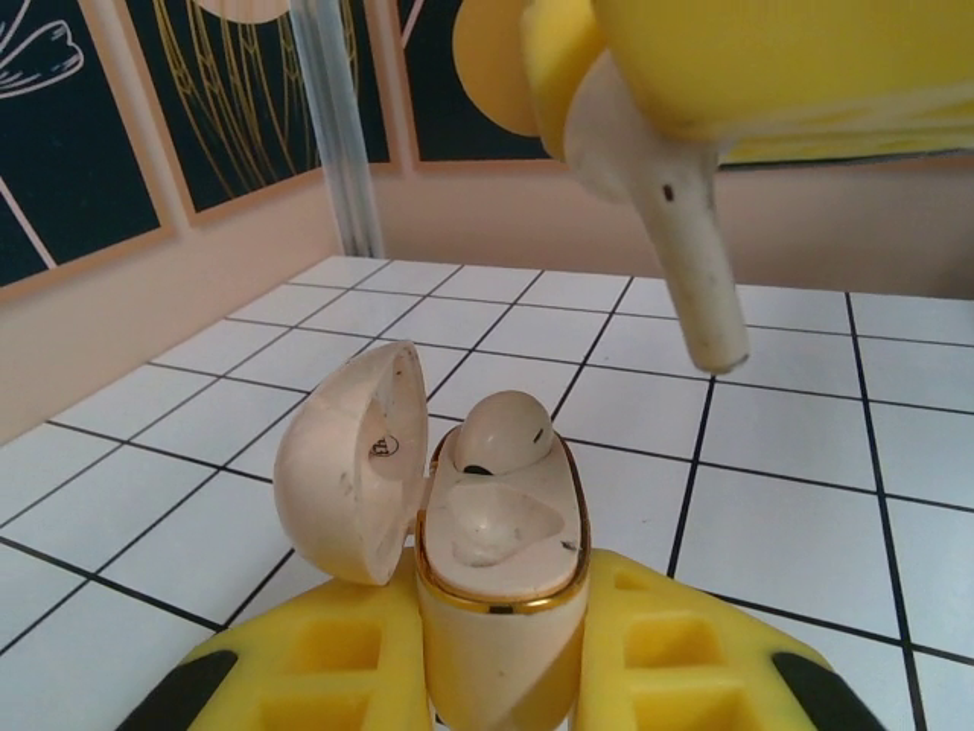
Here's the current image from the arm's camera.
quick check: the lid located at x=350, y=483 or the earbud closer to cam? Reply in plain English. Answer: The closer one is the lid.
